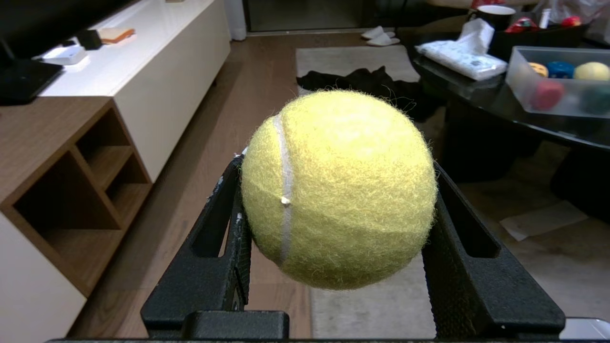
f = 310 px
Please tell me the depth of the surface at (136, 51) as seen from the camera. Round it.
95 cm
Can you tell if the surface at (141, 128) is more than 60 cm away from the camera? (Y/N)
Y
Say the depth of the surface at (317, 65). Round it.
185 cm
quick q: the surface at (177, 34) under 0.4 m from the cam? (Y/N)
N
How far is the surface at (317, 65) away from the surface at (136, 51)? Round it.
111 cm
